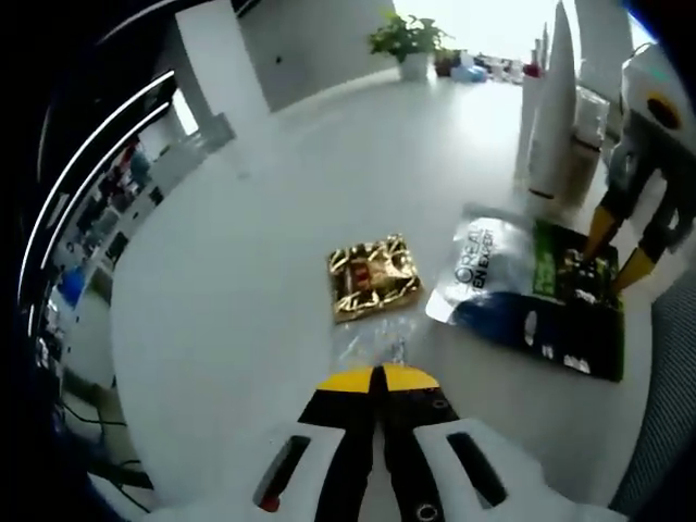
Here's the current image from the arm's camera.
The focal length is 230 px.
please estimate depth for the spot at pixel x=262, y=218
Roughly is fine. 25 centimetres
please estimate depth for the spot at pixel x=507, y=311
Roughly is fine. 12 centimetres
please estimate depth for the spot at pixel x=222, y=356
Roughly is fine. 15 centimetres
